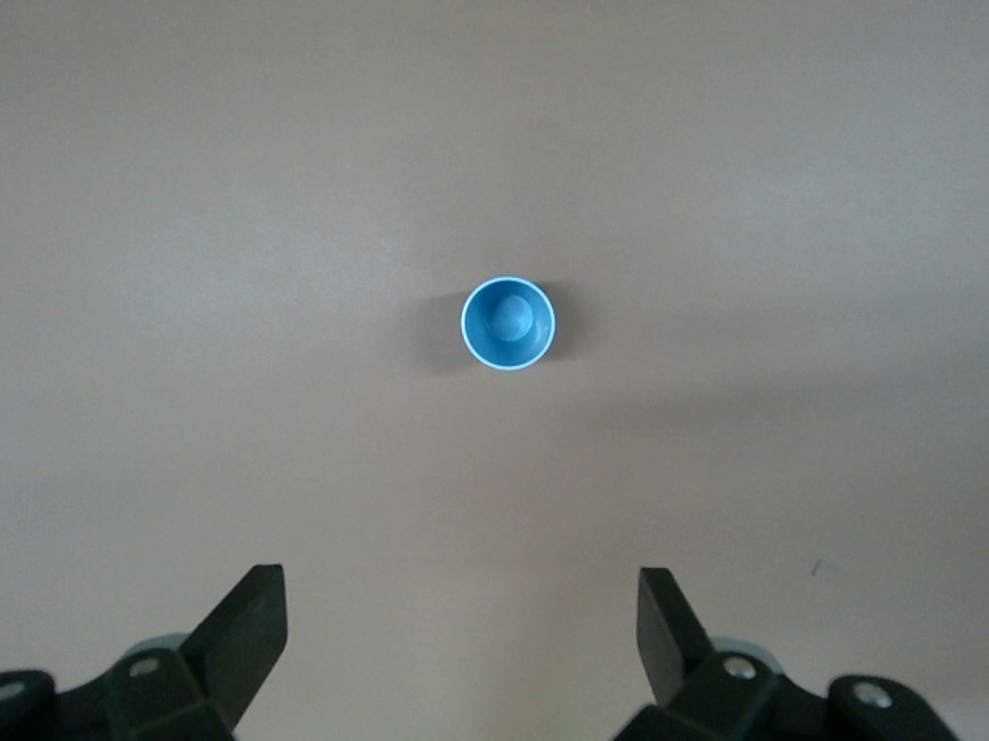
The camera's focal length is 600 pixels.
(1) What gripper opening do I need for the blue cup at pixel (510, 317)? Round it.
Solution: For the blue cup at pixel (510, 317), the width is 0.09 m.
